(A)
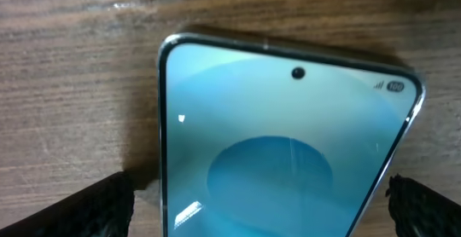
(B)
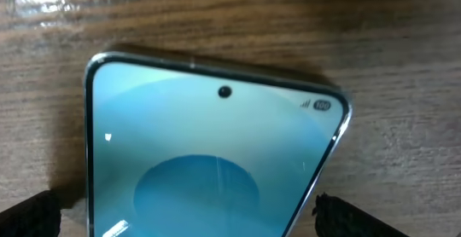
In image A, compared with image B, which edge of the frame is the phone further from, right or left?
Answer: Left
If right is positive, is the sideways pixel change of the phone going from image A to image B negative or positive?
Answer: Negative
